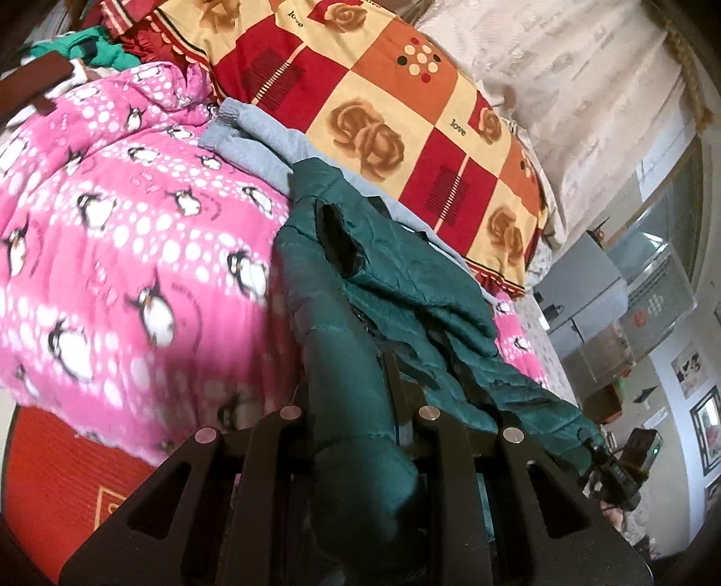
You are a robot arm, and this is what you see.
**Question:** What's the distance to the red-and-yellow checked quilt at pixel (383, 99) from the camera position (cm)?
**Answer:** Roughly 54.8 cm

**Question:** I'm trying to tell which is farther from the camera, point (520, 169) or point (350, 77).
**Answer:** Point (520, 169)

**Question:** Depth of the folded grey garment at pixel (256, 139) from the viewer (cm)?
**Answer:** Roughly 43.6 cm

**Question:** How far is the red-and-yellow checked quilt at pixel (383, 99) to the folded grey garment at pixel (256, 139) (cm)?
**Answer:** Roughly 33.1 cm

